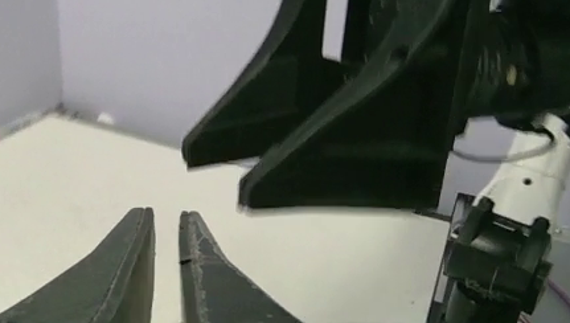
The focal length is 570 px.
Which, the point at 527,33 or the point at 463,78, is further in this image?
the point at 527,33

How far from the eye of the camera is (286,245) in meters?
0.733

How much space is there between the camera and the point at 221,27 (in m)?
0.907

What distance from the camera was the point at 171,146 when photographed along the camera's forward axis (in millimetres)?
1016

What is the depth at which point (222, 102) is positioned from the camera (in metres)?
0.275

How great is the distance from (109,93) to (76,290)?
1006 mm

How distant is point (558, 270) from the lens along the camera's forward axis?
2.504 ft

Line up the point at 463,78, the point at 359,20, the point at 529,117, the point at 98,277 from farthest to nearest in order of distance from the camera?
the point at 529,117 > the point at 359,20 > the point at 463,78 > the point at 98,277

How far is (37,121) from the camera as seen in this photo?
98.2 cm

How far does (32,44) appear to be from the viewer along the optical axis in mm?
961

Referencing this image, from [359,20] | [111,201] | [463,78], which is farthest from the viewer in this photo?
[111,201]

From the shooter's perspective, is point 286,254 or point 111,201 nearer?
point 286,254

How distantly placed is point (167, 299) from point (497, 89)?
0.442 m

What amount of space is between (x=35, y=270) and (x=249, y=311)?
0.618 m

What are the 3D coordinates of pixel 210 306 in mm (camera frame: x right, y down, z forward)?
(-11, 21, 82)

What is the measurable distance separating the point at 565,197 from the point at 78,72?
81.9 cm

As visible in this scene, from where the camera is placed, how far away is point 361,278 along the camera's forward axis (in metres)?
0.695

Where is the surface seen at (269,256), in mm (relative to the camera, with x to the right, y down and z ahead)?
(-22, 116, 709)

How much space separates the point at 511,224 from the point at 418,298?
0.584ft

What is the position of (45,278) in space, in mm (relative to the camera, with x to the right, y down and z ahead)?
(-270, 133, 613)

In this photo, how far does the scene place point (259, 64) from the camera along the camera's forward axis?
28.0 centimetres

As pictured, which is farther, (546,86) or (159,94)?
(159,94)

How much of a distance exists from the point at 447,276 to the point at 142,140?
577 mm
